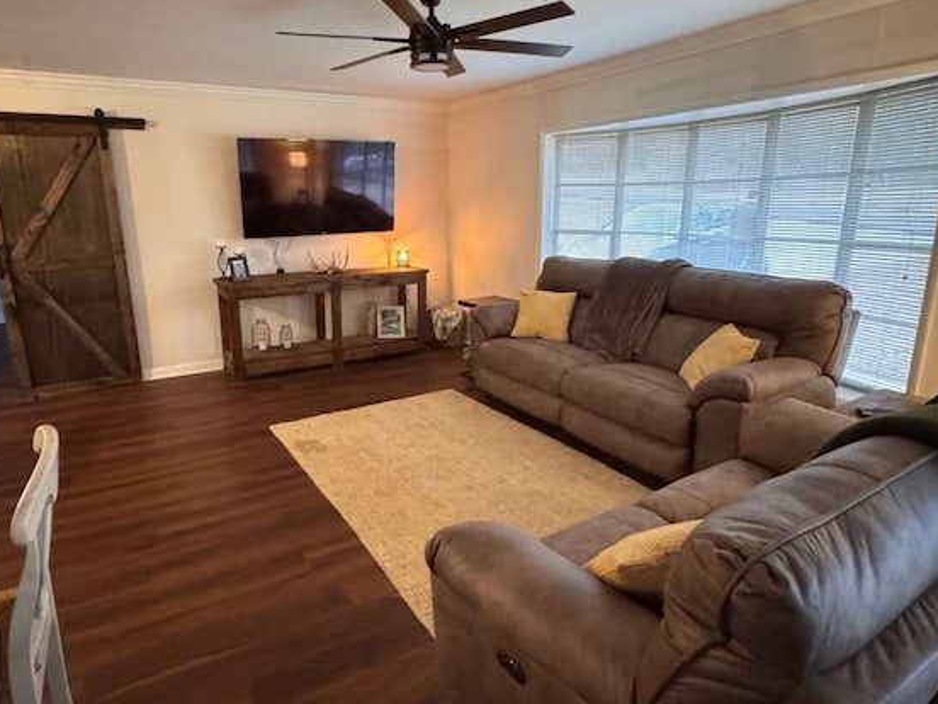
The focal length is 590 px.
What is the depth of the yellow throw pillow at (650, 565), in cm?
132.0
